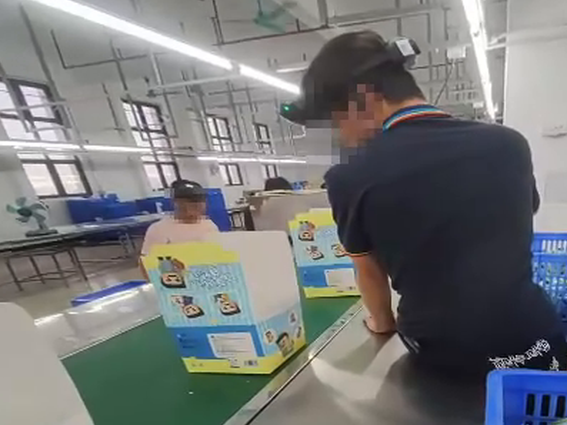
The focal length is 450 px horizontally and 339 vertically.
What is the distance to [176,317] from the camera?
3.068 ft

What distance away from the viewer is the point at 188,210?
2414 millimetres

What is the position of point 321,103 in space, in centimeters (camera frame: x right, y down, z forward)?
(7.5, -23.8, 89.7)

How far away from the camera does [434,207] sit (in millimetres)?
774

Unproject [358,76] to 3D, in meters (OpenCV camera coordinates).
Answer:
(0.135, -0.288, 0.869)

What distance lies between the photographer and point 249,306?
86.7 cm

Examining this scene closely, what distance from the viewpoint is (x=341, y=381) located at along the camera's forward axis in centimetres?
93.8

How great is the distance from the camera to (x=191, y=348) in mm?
930

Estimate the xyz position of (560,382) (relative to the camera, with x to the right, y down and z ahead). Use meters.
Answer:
(0.343, 0.270, 0.458)

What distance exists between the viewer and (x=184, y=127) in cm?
758.1

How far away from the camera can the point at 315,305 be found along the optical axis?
1549mm

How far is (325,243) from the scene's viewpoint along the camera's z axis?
1.416 meters
